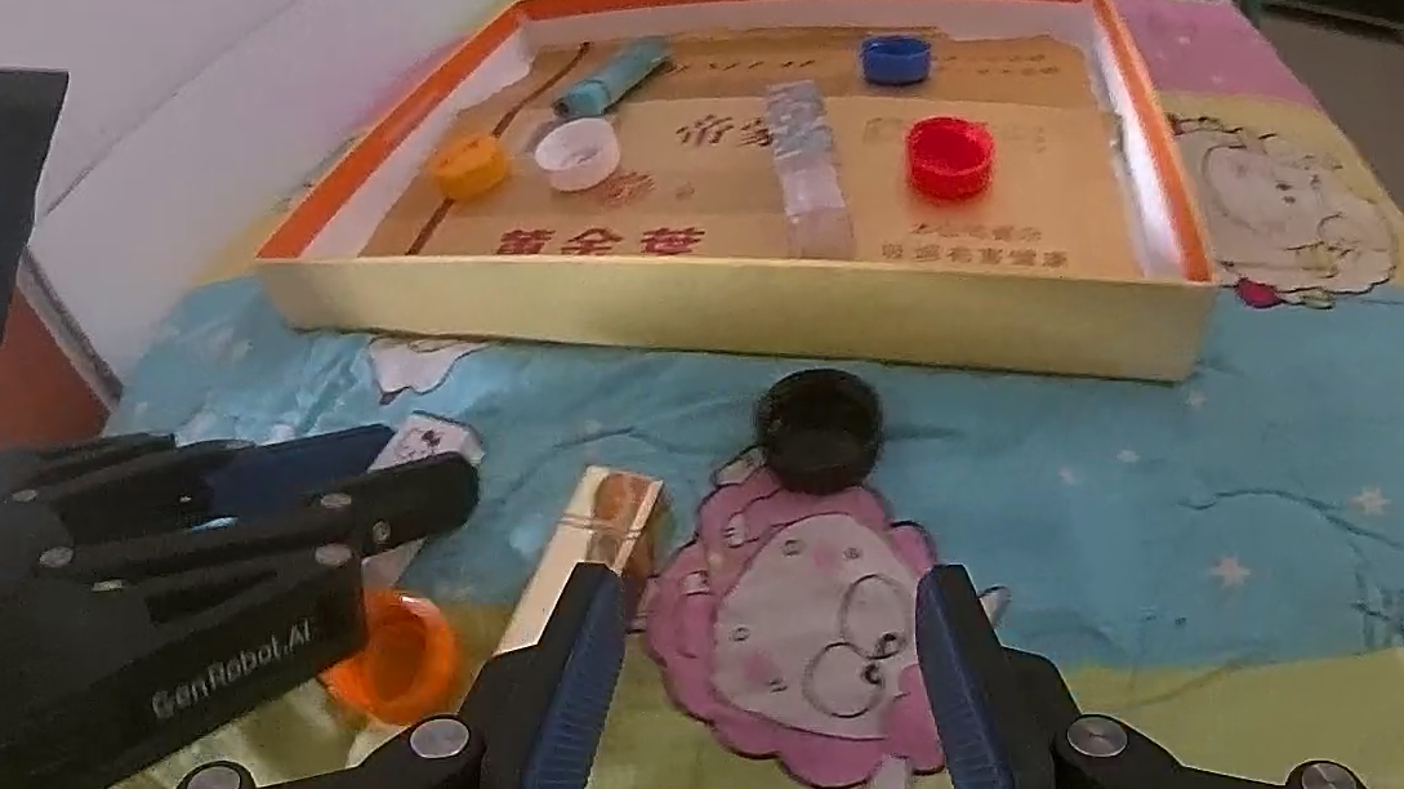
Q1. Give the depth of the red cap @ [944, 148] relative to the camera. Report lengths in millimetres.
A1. 263 mm

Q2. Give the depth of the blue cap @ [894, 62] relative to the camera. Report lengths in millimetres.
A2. 303 mm

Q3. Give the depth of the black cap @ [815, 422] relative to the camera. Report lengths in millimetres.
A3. 187 mm

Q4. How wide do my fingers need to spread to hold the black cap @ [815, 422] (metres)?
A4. 0.029 m

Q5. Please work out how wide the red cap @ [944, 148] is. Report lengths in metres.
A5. 0.030 m

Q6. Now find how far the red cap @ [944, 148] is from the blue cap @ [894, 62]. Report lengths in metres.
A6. 0.064 m

